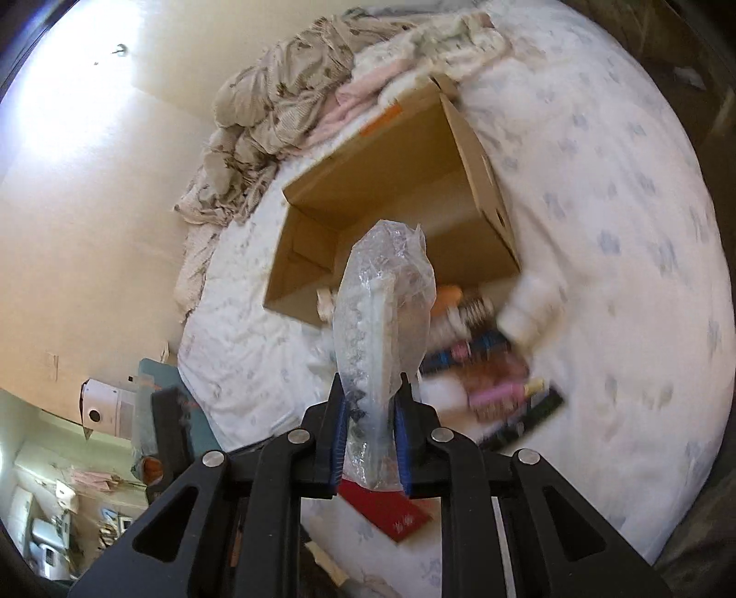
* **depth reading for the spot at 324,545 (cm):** 22
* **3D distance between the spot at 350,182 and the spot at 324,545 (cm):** 44
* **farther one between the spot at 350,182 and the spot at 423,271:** spot at 350,182
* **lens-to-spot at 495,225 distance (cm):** 17
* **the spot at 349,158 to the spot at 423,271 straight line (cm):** 27
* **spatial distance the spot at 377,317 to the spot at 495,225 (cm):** 13
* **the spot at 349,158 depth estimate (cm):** 32
